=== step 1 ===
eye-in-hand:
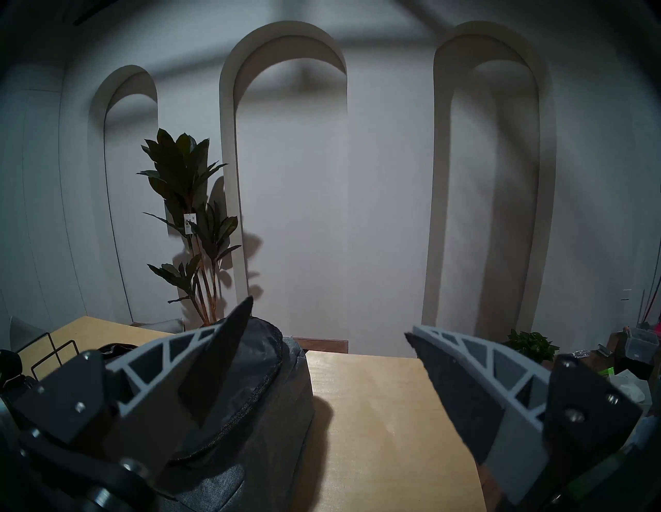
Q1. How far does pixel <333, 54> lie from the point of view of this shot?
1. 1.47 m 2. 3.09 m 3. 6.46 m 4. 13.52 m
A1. 1. 1.47 m

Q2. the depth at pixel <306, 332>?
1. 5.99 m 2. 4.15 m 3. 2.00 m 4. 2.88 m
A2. 3. 2.00 m

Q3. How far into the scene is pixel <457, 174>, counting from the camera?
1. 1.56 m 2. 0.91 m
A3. 1. 1.56 m

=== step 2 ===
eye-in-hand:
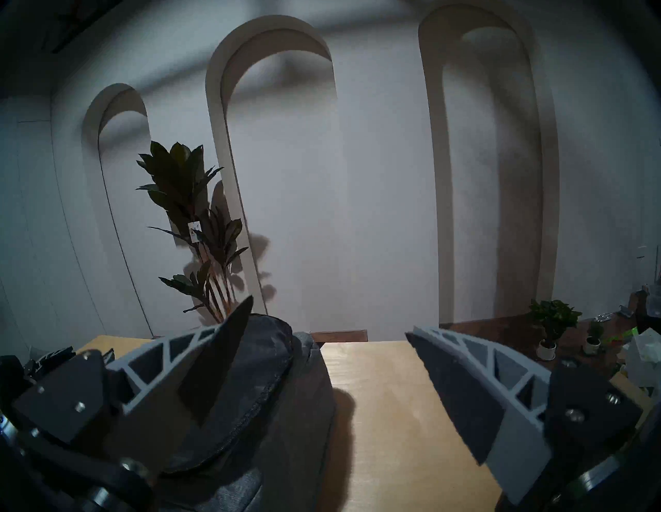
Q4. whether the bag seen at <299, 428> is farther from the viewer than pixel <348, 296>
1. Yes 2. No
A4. 2. No

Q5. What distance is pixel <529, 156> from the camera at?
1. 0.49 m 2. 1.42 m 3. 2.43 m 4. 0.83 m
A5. 2. 1.42 m

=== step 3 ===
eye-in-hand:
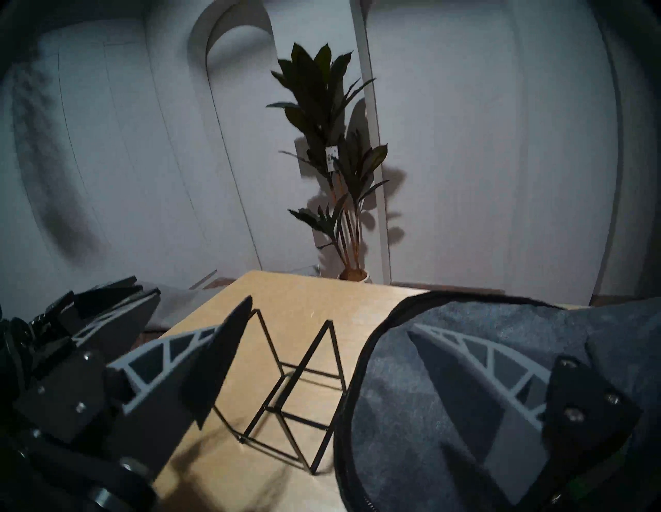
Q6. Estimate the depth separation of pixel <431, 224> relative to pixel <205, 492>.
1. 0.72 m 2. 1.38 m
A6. 2. 1.38 m

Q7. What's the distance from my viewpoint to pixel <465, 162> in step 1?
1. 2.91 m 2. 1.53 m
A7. 2. 1.53 m

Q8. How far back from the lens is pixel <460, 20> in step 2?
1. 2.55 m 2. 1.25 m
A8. 2. 1.25 m

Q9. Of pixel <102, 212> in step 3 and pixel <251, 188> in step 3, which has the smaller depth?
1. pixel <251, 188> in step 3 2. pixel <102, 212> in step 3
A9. 2. pixel <102, 212> in step 3

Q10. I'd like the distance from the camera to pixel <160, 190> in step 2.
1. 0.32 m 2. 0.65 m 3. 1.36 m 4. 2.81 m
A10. 3. 1.36 m

